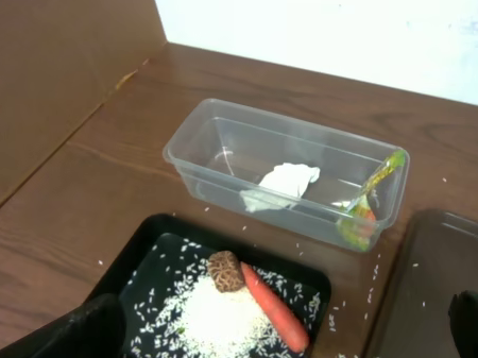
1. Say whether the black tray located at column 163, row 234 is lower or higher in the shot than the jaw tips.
In the shot, the black tray located at column 163, row 234 appears higher than the jaw tips.
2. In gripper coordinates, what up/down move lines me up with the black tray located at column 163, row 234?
Move 20.5 cm down.
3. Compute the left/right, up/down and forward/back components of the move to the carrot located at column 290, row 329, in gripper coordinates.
The gripper should go 0.1 cm right, 24.7 cm down and 21.2 cm forward.
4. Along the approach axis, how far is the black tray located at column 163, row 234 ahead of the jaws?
Still 34.4 cm.
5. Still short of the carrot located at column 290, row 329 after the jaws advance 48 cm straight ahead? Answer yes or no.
no
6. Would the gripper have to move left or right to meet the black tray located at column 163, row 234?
Left.
